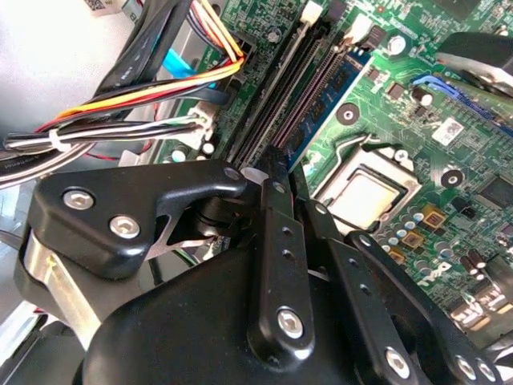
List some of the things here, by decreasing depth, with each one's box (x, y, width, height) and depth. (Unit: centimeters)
- green motherboard: [214, 0, 299, 346]; 17.9 cm
- blue cable: [163, 49, 34, 30]; 12.6 cm
- multicolored cable bundle: [0, 0, 244, 188]; 12.5 cm

